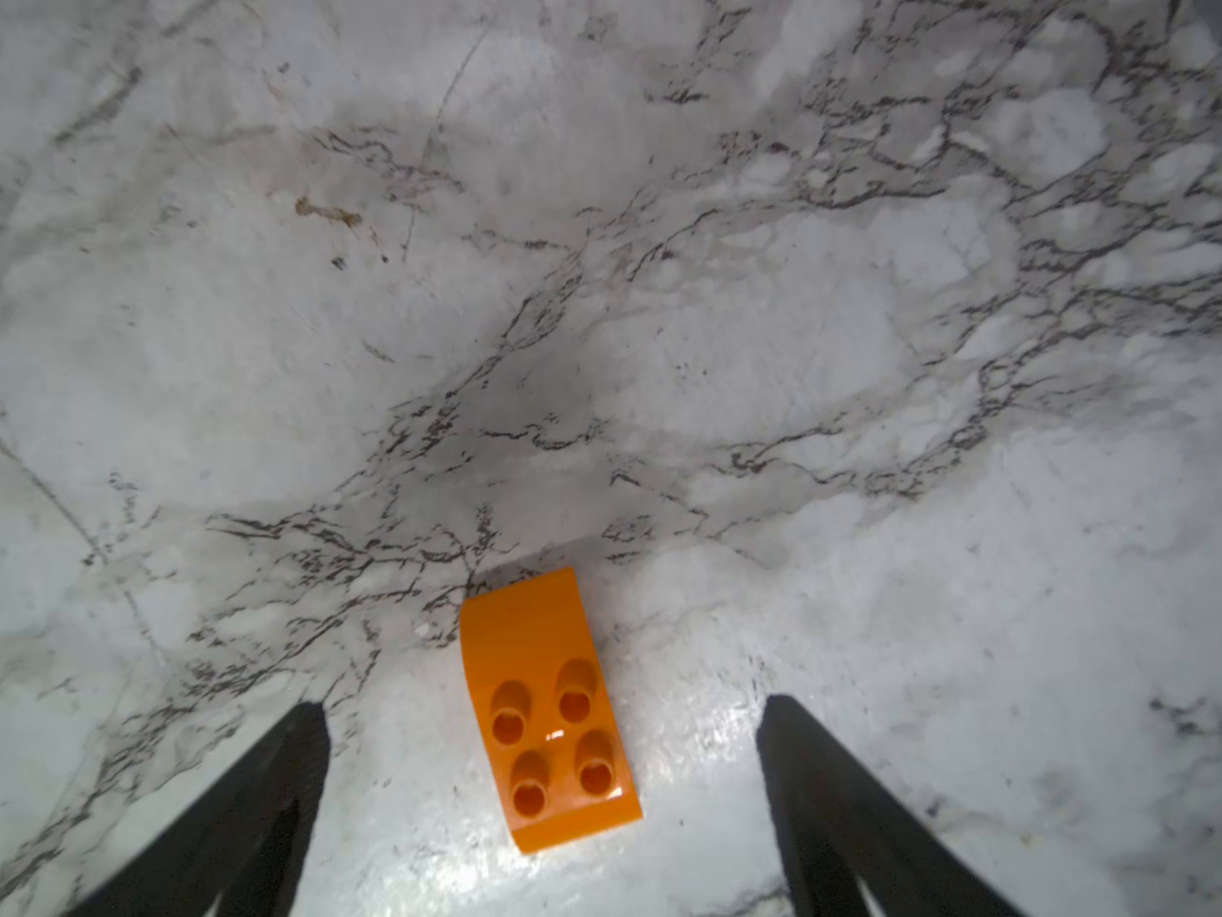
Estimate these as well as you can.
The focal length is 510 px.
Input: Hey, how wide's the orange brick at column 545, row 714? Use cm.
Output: 3.1
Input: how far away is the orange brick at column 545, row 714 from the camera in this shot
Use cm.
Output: 12.1
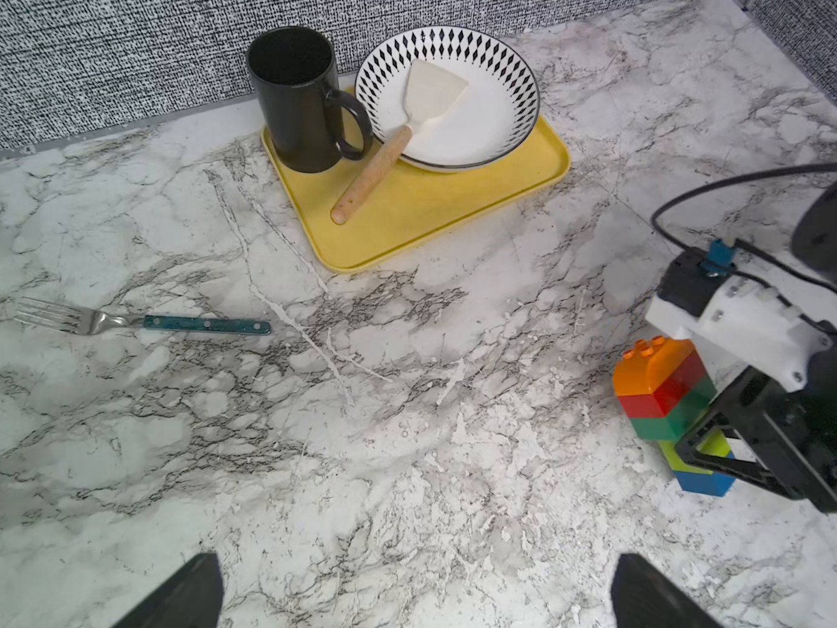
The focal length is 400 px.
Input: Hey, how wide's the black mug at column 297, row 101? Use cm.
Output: 7.5
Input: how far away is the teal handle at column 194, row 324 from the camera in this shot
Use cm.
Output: 36.6
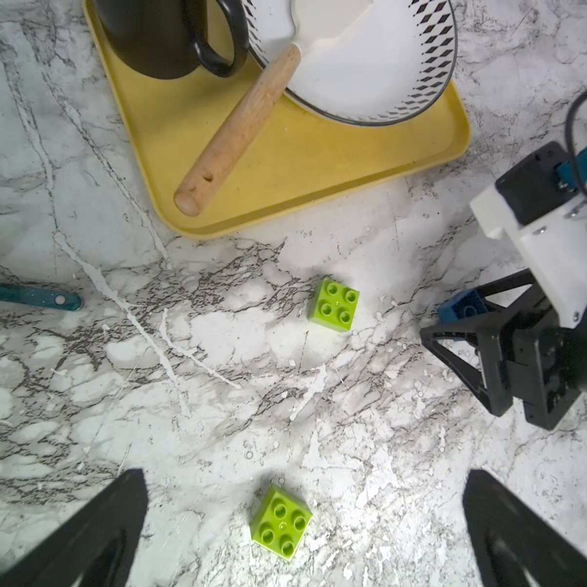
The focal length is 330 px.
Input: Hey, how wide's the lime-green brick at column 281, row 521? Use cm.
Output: 3.3
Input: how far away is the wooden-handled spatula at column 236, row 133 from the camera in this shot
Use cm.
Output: 17.0
